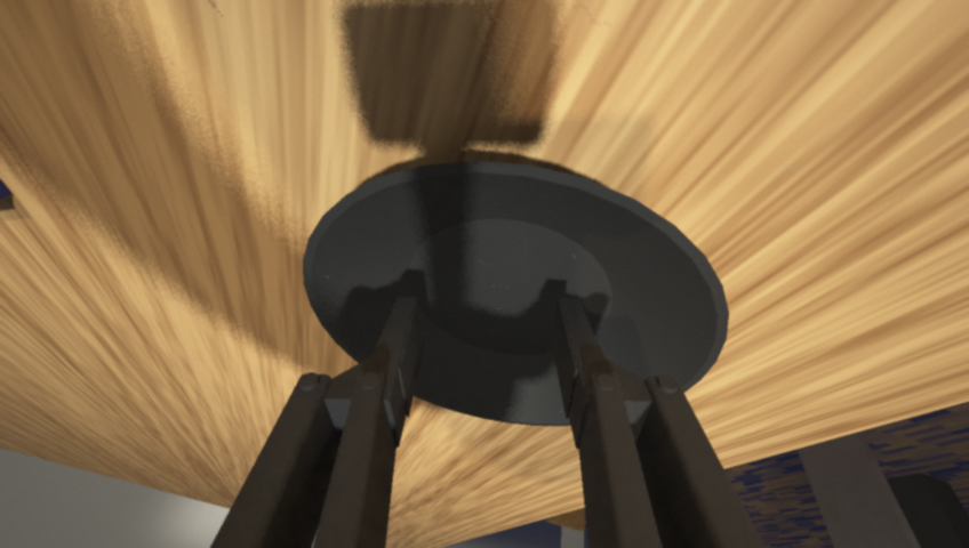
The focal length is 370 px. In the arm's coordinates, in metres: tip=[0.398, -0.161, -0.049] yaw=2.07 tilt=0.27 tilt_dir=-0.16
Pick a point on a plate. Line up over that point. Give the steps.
Plate: at (510, 282)
Where the gripper would land: (497, 276)
Error right in the picture ≈ 0.005 m
Error up in the picture ≈ -0.003 m
Picture right, in the arm's axes = (cos(yaw), sin(yaw)) = (cos(2.07), sin(2.07)) = (-0.479, 0.878)
Picture up, in the arm's axes = (-sin(yaw), cos(yaw)) = (-0.878, -0.479)
Move = error right · picture right + error up · picture up = 0.005 · (-0.479, 0.878) + (-0.003) · (-0.878, -0.479) = (0.000, 0.006) m
Goal = tip + move = (0.398, -0.161) + (0.000, 0.006) = (0.398, -0.155) m
Length of the move = √(0.000² + 0.006²) = 0.006 m
Lined up to begin with (within 0.02 m)? 0.006 < 0.02, so yes
